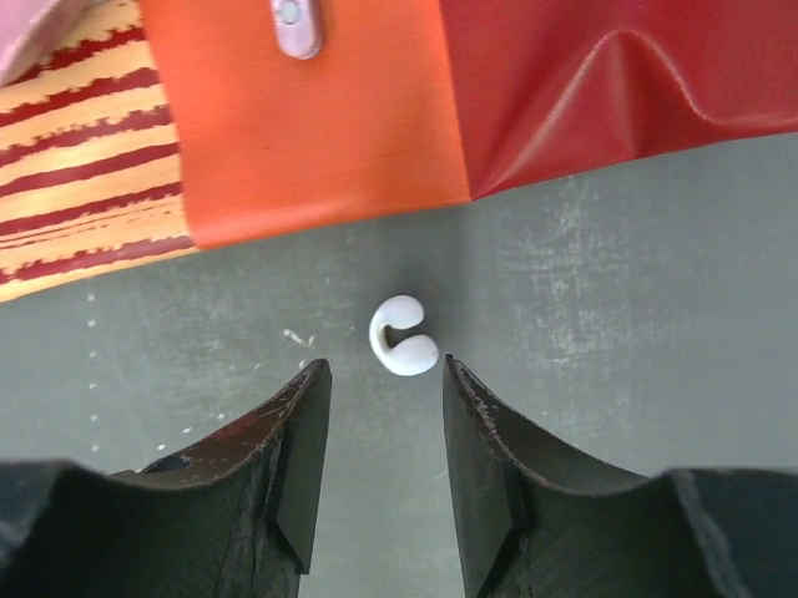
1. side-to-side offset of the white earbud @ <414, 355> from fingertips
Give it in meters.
Right by 0.009 m.
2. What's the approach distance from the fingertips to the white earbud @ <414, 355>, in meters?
0.016 m.
